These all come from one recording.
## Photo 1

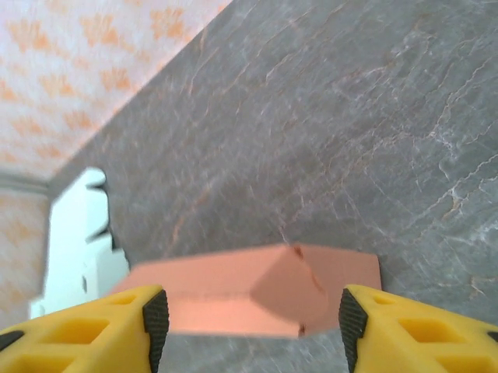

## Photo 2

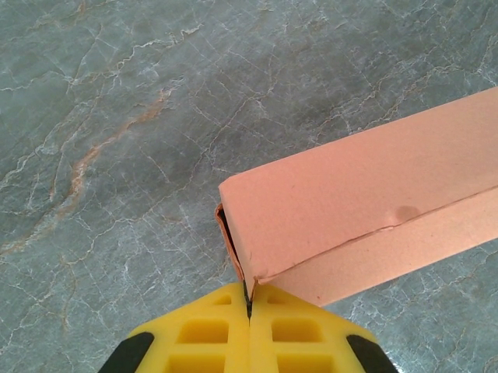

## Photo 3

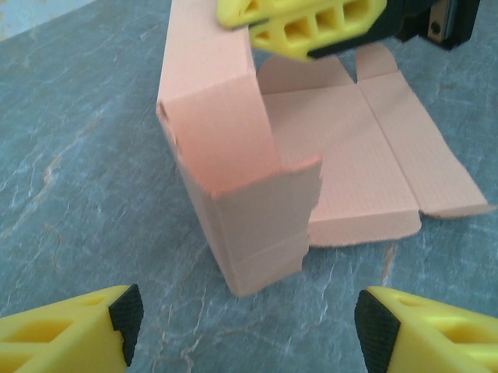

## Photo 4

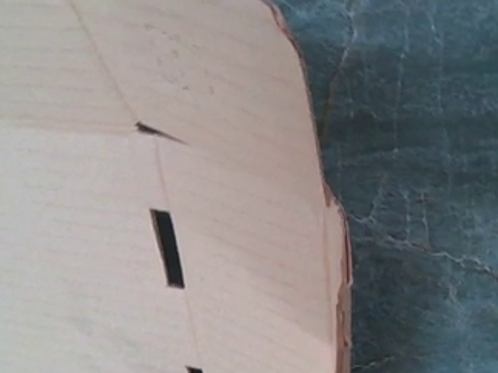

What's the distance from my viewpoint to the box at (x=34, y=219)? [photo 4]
168 millimeters, roughly.
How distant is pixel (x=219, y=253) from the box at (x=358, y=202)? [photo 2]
Approximately 118 millimeters.
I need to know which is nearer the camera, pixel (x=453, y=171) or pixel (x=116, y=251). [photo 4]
Going with pixel (x=453, y=171).
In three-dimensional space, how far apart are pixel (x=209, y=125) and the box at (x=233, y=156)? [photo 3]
It's about 14 millimeters.
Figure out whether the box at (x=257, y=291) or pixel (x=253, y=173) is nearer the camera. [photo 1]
I'd say the box at (x=257, y=291).
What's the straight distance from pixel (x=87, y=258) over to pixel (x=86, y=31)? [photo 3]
The distance is about 332 millimeters.
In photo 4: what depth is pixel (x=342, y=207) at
Close to 142 millimeters.
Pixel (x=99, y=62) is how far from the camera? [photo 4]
Approximately 156 millimeters.
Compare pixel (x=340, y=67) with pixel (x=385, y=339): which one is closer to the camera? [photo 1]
I'd say pixel (x=385, y=339).
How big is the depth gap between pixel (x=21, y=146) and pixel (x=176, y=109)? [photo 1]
About 191 millimeters.
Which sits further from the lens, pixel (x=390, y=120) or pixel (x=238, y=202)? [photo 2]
Pixel (x=390, y=120).
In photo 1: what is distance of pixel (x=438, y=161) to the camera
213 millimeters, roughly.
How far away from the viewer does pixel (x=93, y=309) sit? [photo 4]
Roughly 167 millimeters.
